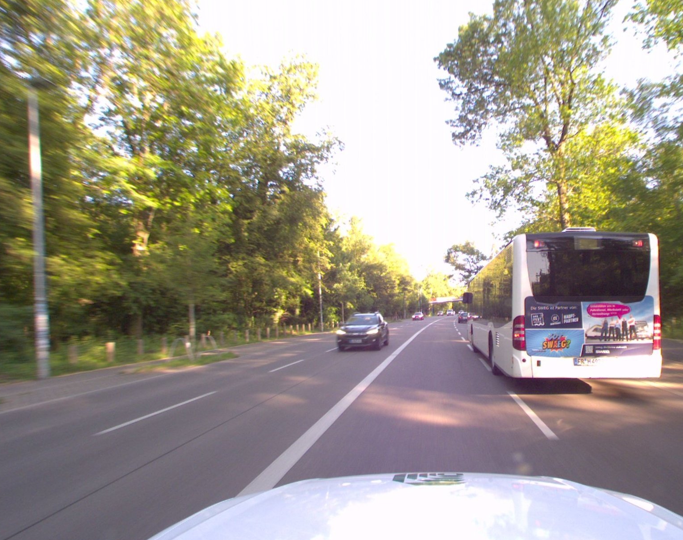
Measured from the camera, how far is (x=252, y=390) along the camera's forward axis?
9598mm

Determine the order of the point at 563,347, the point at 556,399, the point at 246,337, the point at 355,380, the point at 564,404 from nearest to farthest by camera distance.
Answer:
the point at 563,347 < the point at 564,404 < the point at 556,399 < the point at 355,380 < the point at 246,337

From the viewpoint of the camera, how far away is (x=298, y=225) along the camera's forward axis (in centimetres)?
3462

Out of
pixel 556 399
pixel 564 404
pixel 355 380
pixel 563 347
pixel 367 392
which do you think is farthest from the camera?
pixel 355 380

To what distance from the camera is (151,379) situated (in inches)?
503

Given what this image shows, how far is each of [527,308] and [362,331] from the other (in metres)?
12.0

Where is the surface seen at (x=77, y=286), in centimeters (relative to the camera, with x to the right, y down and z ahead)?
(-1108, 80, 2123)

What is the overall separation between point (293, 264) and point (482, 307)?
81.1ft

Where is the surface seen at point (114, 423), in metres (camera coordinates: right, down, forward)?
(-3.42, 2.37, 7.29)

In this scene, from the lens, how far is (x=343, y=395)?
8.36 metres

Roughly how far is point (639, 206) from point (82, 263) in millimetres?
25882

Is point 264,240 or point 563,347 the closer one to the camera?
point 563,347

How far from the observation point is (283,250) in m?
34.7

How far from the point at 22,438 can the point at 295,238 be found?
2632cm

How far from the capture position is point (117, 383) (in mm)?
12398

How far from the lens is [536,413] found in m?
6.02

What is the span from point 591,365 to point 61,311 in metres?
23.1

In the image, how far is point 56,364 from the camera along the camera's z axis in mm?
16440

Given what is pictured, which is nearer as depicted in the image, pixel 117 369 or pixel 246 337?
pixel 117 369

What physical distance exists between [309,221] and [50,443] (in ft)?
95.4

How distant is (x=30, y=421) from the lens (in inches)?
313

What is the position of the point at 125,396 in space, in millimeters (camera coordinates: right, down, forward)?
(-4468, 2693, 10052)

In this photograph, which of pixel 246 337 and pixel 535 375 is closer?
pixel 535 375
